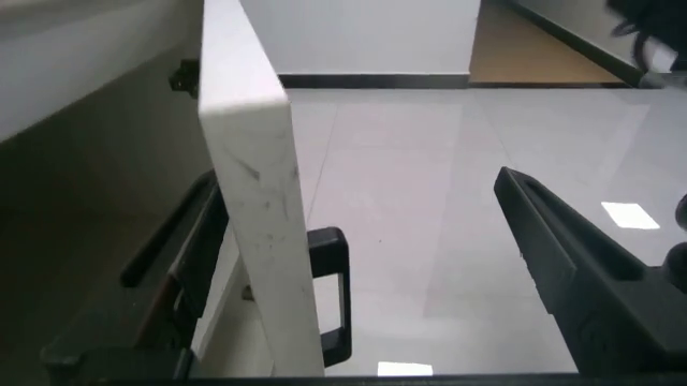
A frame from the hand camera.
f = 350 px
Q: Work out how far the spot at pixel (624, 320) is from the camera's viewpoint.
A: I'd estimate 6.8 centimetres.
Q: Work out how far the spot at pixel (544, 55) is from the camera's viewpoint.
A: I'd estimate 197.3 centimetres.
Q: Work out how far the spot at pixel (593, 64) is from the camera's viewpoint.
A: I'd estimate 185.9 centimetres.
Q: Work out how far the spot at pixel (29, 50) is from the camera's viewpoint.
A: I'd estimate 18.9 centimetres.
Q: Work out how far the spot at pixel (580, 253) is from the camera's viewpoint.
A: I'd estimate 8.1 centimetres.
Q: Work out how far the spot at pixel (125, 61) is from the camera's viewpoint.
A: I'd estimate 27.3 centimetres.
